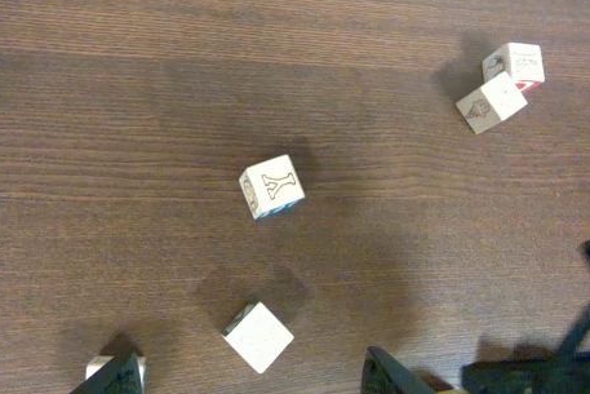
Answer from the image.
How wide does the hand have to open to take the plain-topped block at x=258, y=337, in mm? 34 millimeters
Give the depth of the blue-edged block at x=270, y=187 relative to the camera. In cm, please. 26.6 centimeters
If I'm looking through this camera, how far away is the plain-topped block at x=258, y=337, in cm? 24.9 centimeters
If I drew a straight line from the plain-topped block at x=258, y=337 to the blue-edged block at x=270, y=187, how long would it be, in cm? 9.2 centimeters
